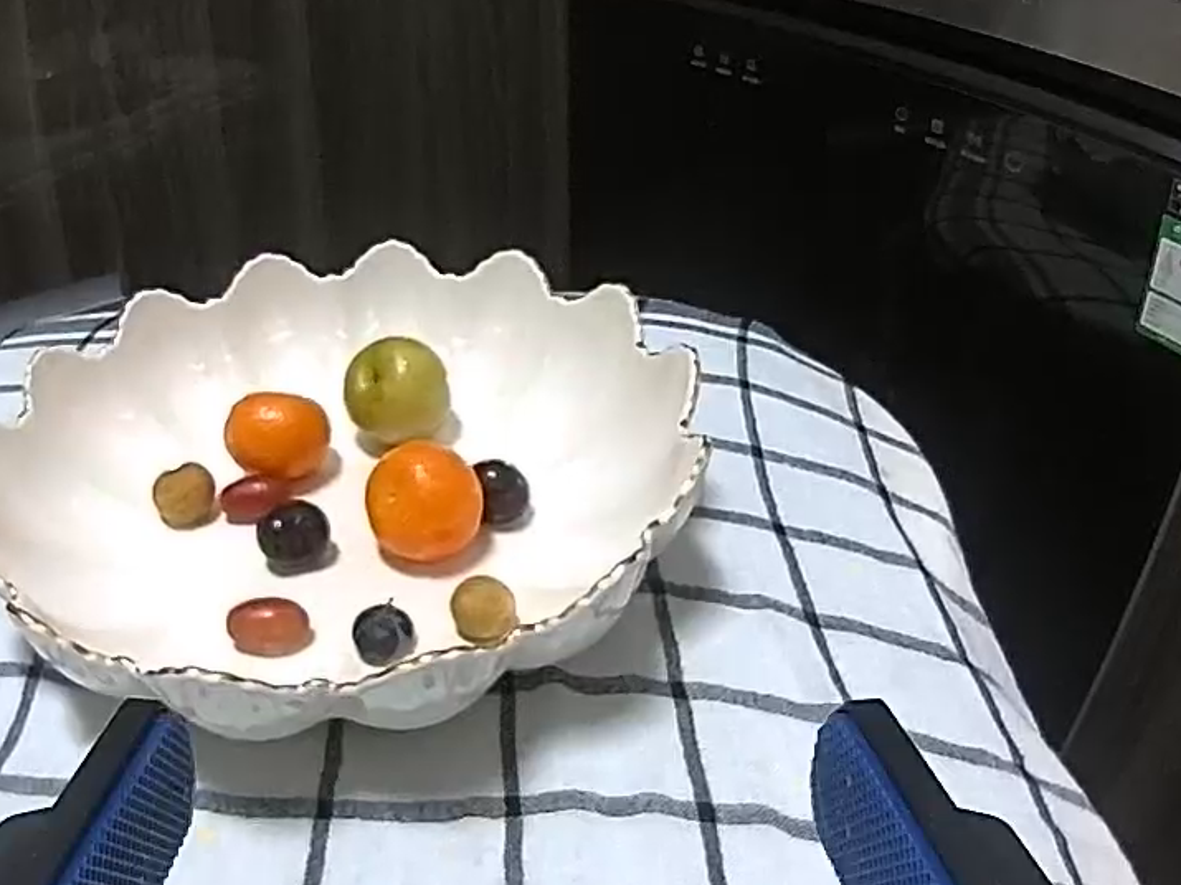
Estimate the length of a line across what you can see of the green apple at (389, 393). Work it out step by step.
Real span ≈ 4.6 cm
Opposite edges: (344, 404), (447, 380)
Span in the image = √((447 - 344)² + (404 - 380)²) = 106 px
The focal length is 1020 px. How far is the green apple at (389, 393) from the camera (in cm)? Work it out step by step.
Distance from the camera = focal length · real span / span in the image = 1020 · 4.6 / 106 = 44.3 cm
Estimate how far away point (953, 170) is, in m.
0.535
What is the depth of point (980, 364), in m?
0.568
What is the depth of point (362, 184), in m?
0.853
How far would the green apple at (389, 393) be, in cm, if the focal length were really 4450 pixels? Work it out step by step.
Distance from the camera = focal length · real span / span in the image = 4450 · 4.6 / 106 = 193.1 cm
